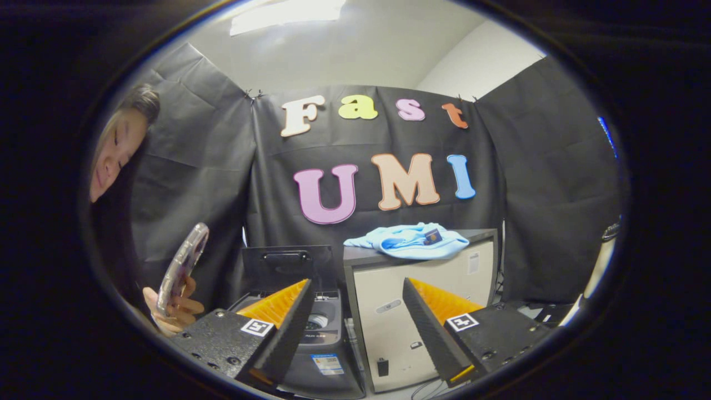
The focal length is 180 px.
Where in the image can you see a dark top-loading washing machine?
[325, 355]

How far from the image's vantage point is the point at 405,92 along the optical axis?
96.3cm

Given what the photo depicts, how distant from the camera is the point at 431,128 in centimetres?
91.6

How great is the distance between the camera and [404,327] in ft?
1.005

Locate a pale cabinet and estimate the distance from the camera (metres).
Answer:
[385, 330], 0.303 metres

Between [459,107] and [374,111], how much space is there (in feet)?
2.322

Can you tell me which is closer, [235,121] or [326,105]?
[235,121]

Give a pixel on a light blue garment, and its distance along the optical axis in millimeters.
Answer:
[408,241], 326 millimeters

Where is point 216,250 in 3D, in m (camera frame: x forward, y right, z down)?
(0.490, -0.522, 0.181)

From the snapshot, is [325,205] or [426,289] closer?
[426,289]

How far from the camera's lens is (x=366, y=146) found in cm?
83.2

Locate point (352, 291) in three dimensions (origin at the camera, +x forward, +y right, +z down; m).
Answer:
(0.309, -0.014, 0.183)

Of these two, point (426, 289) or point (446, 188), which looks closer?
point (426, 289)

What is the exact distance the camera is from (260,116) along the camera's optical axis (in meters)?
0.813

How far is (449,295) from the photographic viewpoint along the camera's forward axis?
0.336 feet

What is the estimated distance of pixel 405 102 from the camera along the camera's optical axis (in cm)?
93.8

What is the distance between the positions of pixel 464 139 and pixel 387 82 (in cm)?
155.3

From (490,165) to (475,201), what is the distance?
13.55 inches

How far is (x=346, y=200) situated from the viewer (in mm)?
791

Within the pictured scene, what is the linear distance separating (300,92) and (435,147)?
0.907 metres

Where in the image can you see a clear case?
(182, 266)
